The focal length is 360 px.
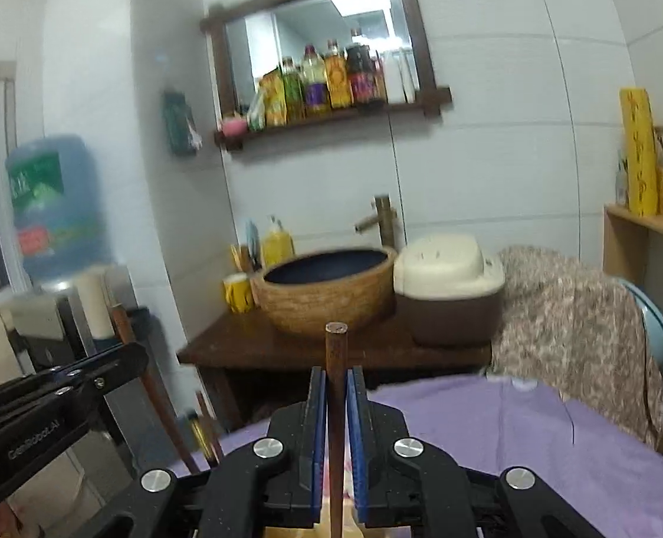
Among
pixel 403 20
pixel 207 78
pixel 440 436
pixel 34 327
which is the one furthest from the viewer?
pixel 207 78

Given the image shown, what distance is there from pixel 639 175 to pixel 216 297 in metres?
1.33

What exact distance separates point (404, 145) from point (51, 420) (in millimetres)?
1112

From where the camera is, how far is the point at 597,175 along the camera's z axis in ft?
2.99

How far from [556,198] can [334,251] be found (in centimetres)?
73.4

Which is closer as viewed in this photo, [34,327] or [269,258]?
[34,327]

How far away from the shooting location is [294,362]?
31.70 inches

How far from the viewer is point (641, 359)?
23.21 inches

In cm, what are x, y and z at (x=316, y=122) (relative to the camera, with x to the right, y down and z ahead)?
(-4.6, -44.6, 103.9)

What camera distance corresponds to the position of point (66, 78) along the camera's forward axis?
0.82 meters

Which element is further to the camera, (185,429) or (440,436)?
(185,429)

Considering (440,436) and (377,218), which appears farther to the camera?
(377,218)

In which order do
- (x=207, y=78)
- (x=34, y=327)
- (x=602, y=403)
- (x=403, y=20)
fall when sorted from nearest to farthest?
(x=602, y=403) → (x=34, y=327) → (x=403, y=20) → (x=207, y=78)

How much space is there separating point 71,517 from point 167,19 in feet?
5.56

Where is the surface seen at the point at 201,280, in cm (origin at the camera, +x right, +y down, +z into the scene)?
(-39.8, 3.2, 106.3)

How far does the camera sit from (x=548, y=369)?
0.62 m

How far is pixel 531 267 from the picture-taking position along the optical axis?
79.3cm

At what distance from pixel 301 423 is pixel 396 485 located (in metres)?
0.03

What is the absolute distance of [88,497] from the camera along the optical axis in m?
0.89

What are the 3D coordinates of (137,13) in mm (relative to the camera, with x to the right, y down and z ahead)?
(-565, -754, 747)

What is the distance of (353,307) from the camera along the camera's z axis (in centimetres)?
81.1

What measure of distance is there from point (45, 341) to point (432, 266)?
1.00 m

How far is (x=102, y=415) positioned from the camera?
2.602ft
